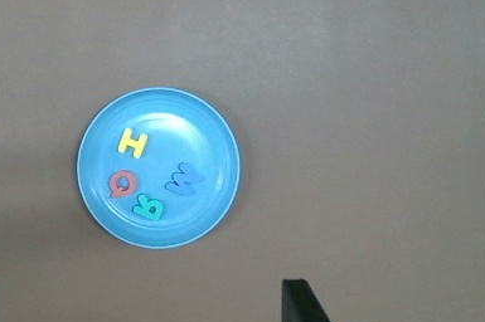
Input: How much distance separates the camera from the blue plate @ (159, 152) (cm)? Reply in plain English.
Output: It's about 60.9 centimeters away.
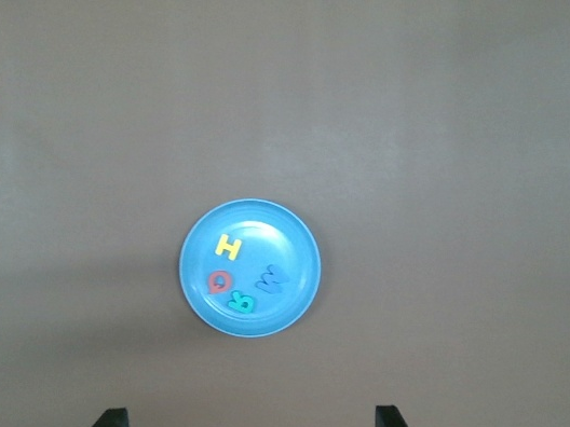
Input: How much distance separates the camera from the blue plate @ (250, 264) (cm)? Reply in plain English.
Output: It's about 60.6 centimeters away.
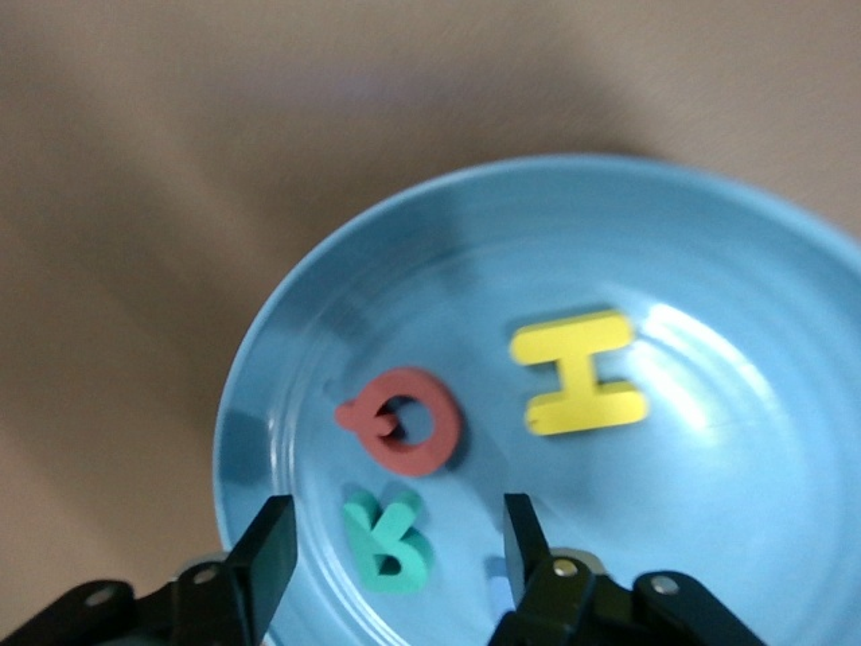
Input: How much distance separates the camera from the blue plate @ (731, 490) (cm)? Reply in plain English.
Output: It's about 14.1 centimeters away.
